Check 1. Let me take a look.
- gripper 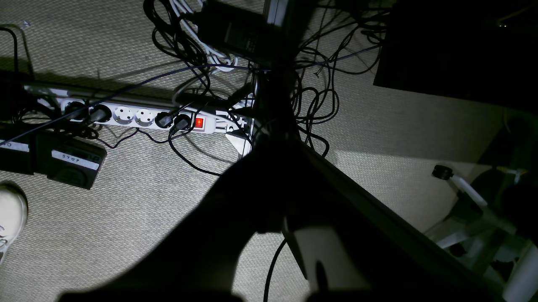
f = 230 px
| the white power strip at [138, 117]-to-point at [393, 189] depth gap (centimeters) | 37 |
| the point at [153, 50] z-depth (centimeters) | 48 |
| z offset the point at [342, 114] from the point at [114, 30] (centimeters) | 21 |
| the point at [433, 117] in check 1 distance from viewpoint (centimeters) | 73 |
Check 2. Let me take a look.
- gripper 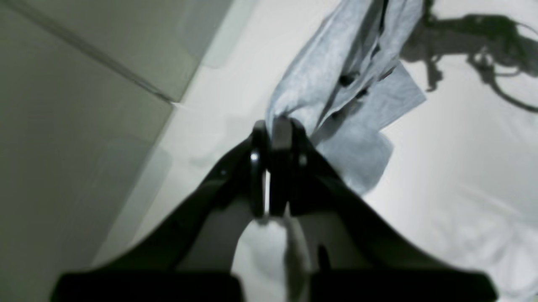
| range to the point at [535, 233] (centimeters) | 36 |
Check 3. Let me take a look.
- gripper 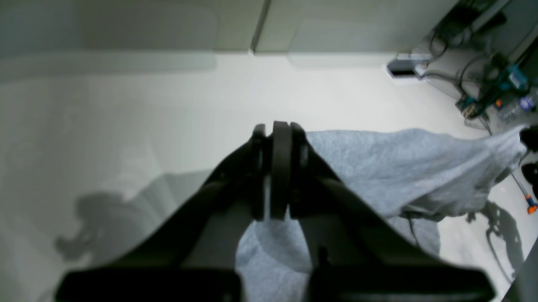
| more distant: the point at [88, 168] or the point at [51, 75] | point at [51, 75] |
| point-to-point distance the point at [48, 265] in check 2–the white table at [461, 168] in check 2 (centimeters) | 80 |
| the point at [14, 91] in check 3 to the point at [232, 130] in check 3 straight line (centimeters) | 38 |
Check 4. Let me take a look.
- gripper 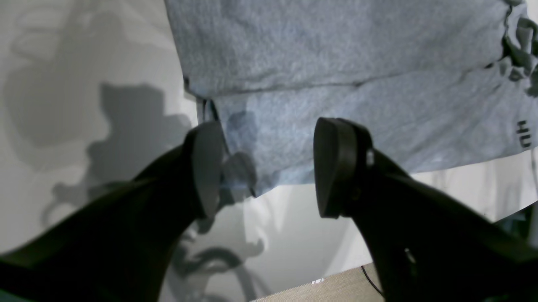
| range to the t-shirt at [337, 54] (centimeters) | 25 |
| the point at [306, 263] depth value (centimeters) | 25 |
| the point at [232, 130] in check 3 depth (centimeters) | 47 |
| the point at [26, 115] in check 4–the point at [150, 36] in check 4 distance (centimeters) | 12 |
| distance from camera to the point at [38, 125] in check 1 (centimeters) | 43 |
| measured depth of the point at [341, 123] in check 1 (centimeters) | 67 |
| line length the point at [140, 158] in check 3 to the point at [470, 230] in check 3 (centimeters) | 75 |
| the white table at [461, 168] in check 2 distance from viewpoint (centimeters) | 39 |
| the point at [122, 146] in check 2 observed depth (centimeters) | 47 |
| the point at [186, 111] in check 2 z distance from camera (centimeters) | 55 |
